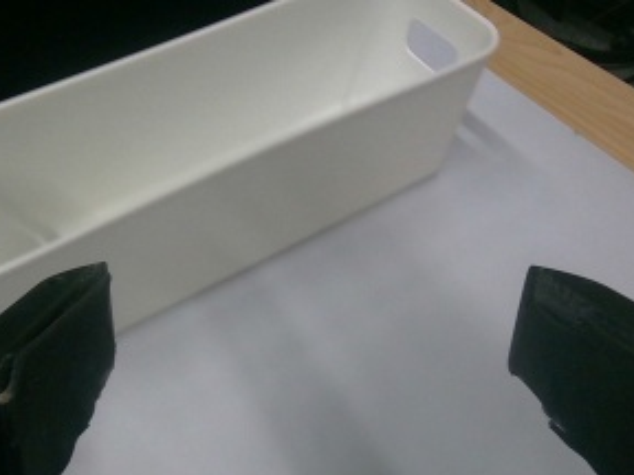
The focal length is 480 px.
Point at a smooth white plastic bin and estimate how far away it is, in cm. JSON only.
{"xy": [172, 163], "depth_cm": 30.5}
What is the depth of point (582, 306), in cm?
7.3
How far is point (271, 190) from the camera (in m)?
0.227
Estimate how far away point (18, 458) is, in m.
0.062
